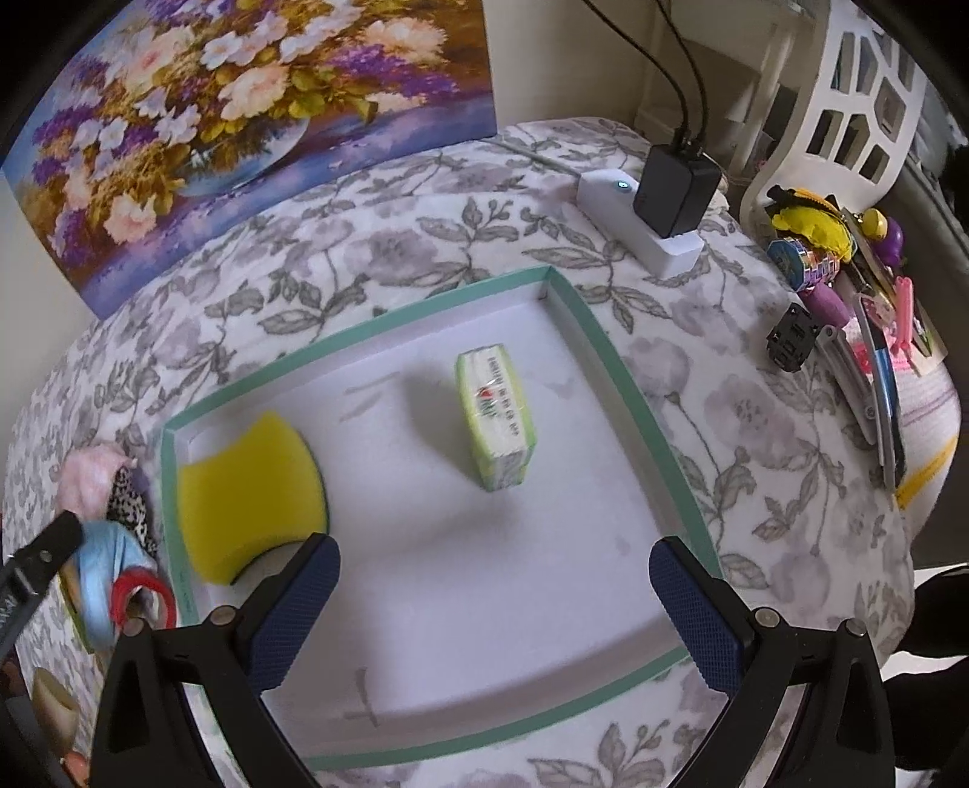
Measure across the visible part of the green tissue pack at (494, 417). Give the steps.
True span ≈ 2.4 cm
Endpoints: (467, 424), (528, 409)
Apparent span = √((528 − 467)² + (424 − 409)²) = 63 px
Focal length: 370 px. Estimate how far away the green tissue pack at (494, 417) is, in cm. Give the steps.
Distance = focal length × true span ÷ apparent span = 370 × 2.4 ÷ 63 = 14.1 cm
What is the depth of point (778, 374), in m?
0.217
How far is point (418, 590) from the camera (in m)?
0.177
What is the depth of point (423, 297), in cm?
24.6
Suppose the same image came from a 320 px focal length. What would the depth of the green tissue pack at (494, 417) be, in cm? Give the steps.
Distance = focal length × true span ÷ apparent span = 320 × 2.4 ÷ 63 = 12.2 cm
